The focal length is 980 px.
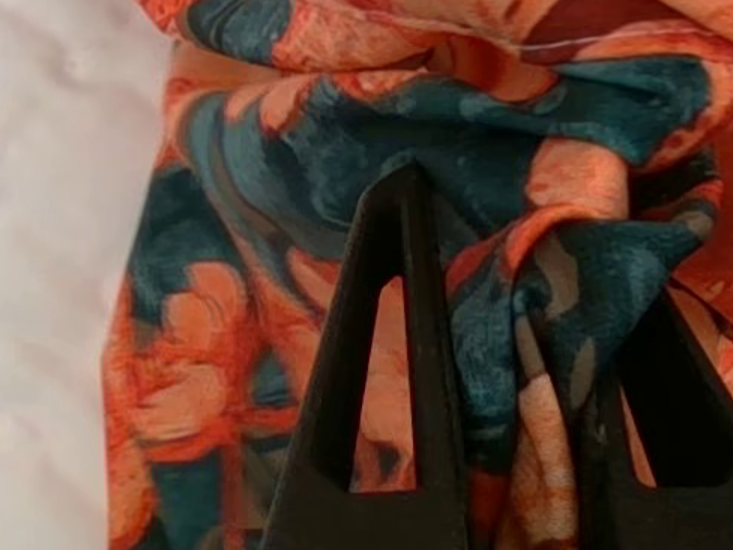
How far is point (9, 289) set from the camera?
33.6 cm

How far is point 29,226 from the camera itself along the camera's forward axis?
1.116 ft

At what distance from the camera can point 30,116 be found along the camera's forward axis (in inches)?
13.72

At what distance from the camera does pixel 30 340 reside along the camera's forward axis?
13.08 inches

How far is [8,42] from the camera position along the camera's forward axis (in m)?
0.354
